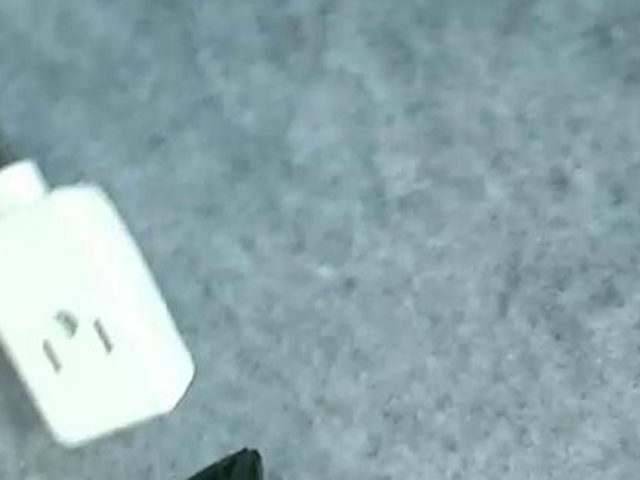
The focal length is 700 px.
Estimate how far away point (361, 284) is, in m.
0.163
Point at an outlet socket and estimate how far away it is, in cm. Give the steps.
Pixel: (77, 312)
Edge pixels: (2, 169), (137, 424)
Size in pixels = sqrt((137 - 2)^2 + (424 - 169)^2) = 289 px
Actual size: about 5.9 cm
Depth = focal length * actual size / size in pixels = 700 * 5.9 / 289 = 14.3 cm
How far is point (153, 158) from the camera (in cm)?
15.1
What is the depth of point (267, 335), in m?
0.169
